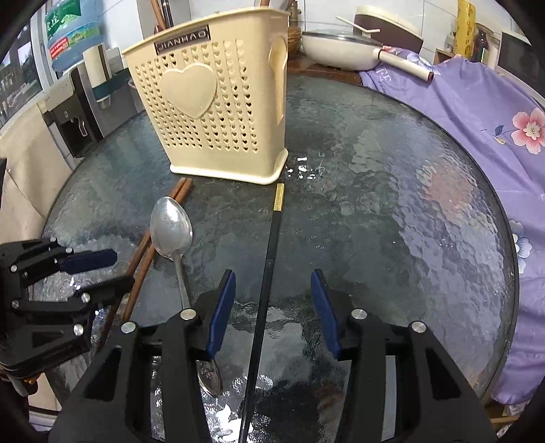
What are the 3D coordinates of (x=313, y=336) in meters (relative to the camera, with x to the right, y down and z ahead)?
(0.026, 0.076, 0.119)

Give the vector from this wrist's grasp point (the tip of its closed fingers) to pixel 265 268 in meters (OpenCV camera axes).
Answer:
(-0.006, -0.001, 0.022)

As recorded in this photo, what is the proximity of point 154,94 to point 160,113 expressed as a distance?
0.83 inches

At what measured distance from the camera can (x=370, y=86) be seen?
0.488 metres

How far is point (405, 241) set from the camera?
0.508ft

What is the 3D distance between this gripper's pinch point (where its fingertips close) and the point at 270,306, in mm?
22

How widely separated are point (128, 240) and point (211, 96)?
6.05 inches

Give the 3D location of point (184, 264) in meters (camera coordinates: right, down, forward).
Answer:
(-0.070, 0.036, 0.155)

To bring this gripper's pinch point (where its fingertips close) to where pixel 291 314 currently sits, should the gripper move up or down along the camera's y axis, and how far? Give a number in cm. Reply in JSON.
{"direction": "down", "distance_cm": 2.6}

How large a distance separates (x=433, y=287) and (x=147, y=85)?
0.300 m

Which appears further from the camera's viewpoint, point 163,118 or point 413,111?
point 413,111

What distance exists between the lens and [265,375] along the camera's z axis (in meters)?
0.104

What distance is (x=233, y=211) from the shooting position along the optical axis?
0.609ft

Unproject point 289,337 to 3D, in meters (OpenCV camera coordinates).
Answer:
(0.011, 0.076, 0.119)

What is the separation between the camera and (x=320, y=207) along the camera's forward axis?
0.183 metres

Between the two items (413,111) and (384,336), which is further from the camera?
(413,111)

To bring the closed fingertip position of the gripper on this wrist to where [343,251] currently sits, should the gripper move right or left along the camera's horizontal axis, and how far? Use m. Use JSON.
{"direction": "right", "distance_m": 0.054}

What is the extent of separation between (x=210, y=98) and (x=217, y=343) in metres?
0.160

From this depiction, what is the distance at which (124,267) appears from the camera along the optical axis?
154 mm

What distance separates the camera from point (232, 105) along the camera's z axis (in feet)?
0.463

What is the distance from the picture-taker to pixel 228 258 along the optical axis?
0.157m

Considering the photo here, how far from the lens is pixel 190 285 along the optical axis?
144 millimetres

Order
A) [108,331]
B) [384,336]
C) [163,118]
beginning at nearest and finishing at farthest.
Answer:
[384,336] → [108,331] → [163,118]

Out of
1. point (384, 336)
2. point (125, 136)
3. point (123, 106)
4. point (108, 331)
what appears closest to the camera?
point (384, 336)

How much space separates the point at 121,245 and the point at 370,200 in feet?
0.818

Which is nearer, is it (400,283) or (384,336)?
(384,336)

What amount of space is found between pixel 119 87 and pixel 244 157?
805mm
